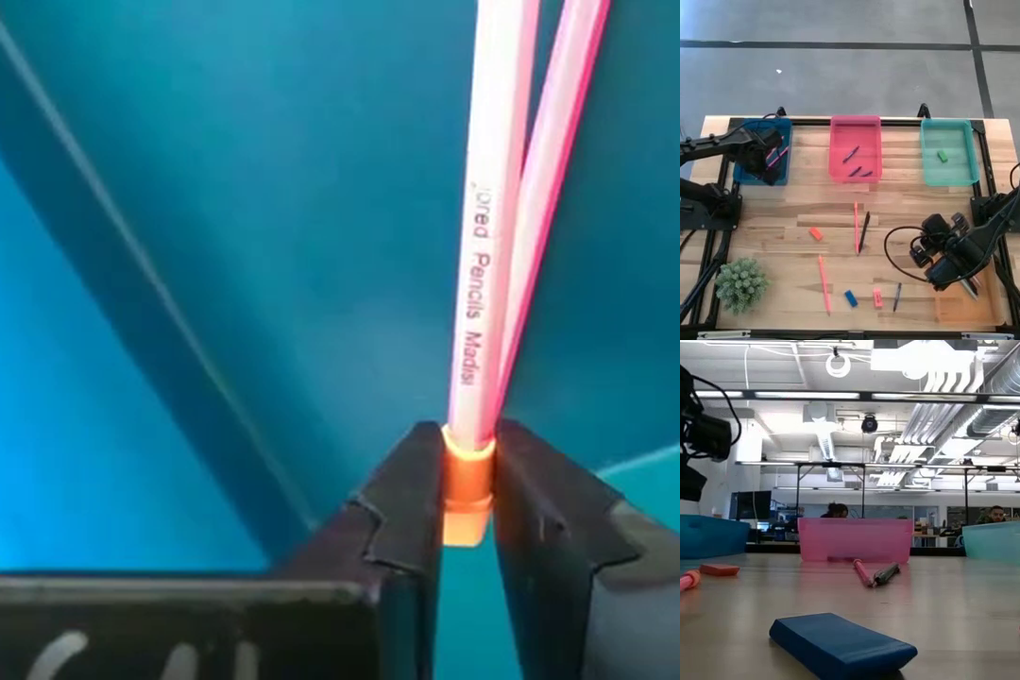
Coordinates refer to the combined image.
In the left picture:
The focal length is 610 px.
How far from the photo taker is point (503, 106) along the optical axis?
3.31 inches

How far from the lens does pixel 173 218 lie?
0.495 feet

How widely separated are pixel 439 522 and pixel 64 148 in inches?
5.02

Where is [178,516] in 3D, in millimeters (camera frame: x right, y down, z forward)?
(-37, 41, 146)

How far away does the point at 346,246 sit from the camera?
139 mm

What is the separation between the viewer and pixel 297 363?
15.3 cm

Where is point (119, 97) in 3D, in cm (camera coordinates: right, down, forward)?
(-4.9, -5.5, 14.5)

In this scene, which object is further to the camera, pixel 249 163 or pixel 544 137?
pixel 249 163

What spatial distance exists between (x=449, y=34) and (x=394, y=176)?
0.03 meters

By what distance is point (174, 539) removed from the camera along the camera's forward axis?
0.468ft

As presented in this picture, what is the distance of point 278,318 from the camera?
15.1cm

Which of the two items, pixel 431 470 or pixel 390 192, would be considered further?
pixel 390 192

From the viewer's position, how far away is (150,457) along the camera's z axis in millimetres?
145

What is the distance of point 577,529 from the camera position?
6.5 cm

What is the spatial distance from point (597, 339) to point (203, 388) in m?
0.10

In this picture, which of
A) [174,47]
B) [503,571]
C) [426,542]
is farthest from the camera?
[174,47]

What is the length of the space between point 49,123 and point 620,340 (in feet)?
0.46
